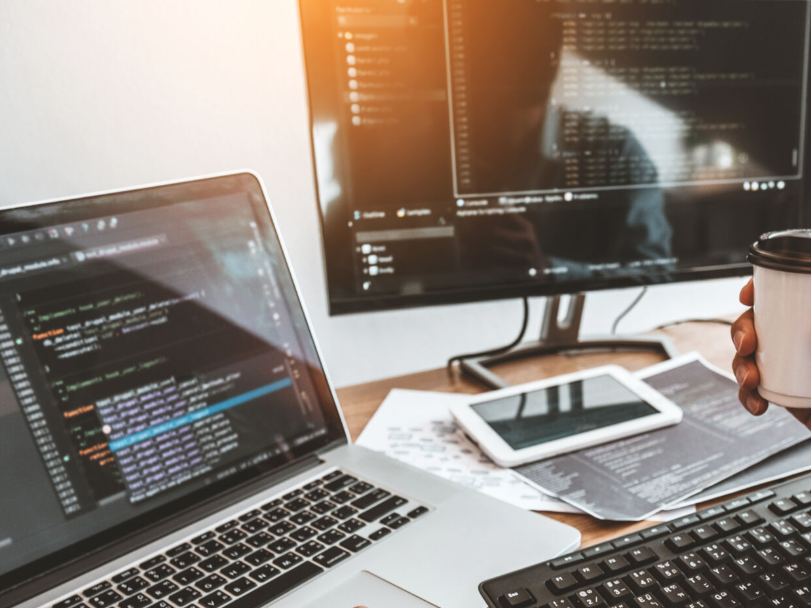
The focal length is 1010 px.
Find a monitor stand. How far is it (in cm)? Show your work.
Pixel: (561, 341)
Edges: (462, 362), (666, 339)
Apparent span = √((666 - 462)² + (362 - 339)²) = 205 px
Real span ≈ 23.4 cm
Depth = focal length × real span / apparent span = 1010 × 23.4 / 205 = 115.3 cm
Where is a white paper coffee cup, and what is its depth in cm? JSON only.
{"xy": [805, 303], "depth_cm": 64.1}
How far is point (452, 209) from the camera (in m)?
0.961
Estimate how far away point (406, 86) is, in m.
0.909
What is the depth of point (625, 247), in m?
1.034
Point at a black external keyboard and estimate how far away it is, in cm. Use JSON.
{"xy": [743, 598], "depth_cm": 61.6}
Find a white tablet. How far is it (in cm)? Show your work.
Pixel: (563, 413)
Edges: (458, 424), (673, 403)
Apparent span = √((673 - 458)² + (424 - 403)²) = 216 px
Real span ≈ 20.1 cm
Depth = focal length × real span / apparent span = 1010 × 20.1 / 216 = 94.0 cm
